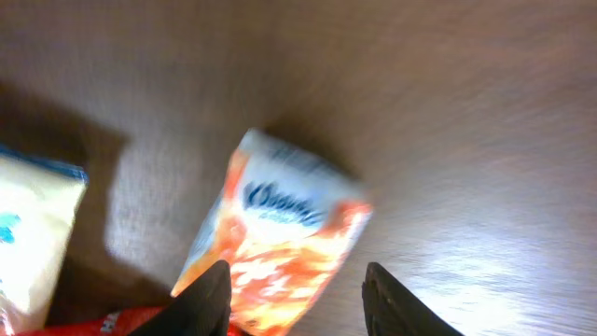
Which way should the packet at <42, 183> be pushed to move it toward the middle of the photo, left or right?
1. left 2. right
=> 2.
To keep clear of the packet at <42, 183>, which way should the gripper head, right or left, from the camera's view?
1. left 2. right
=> 2.
